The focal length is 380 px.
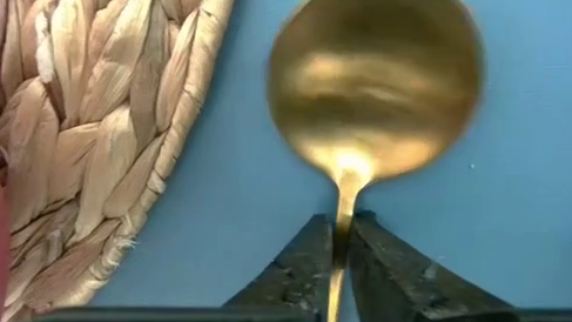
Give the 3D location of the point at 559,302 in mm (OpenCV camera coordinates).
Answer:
(76, 39, 101)

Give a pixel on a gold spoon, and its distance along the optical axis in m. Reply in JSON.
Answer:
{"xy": [375, 73], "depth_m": 0.095}

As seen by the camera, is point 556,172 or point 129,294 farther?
point 129,294

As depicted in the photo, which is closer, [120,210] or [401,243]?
[401,243]

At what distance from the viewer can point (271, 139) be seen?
0.335 feet

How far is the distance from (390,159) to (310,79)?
0.03 metres

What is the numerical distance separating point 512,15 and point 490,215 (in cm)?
5.0

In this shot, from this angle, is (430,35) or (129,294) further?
(129,294)

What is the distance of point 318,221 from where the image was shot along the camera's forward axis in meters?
0.10

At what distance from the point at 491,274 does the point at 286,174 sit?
63 millimetres

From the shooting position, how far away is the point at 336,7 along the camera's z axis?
0.09 meters

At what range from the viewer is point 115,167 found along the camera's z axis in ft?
0.33

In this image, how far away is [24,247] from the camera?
10.7cm

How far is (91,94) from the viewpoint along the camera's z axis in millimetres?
96

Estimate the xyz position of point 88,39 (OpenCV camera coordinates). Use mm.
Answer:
(-48, -29, 93)

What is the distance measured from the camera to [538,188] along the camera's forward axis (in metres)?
0.10

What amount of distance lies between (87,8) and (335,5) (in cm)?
6.0

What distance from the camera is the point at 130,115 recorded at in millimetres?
98
